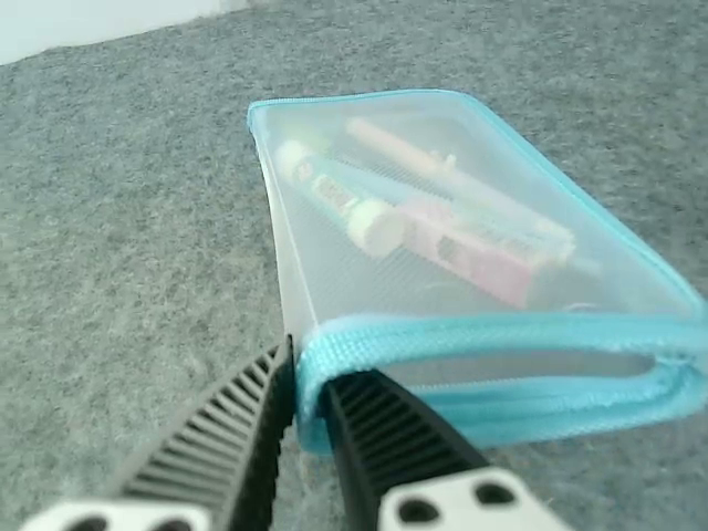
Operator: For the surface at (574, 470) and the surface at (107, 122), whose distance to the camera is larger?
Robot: Farther: the surface at (107, 122)
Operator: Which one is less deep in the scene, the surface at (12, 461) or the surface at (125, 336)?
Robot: The closer one is the surface at (12, 461).
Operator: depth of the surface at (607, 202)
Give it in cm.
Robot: About 24.6 cm from the camera.
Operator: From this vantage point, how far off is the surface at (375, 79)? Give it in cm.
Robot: Its depth is about 32.0 cm.
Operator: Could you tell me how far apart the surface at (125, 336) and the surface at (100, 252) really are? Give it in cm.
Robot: About 5.6 cm apart.
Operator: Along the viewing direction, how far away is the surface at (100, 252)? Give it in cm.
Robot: Its depth is about 25.1 cm.
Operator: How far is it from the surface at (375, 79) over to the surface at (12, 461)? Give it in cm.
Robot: Best guess: 27.5 cm.
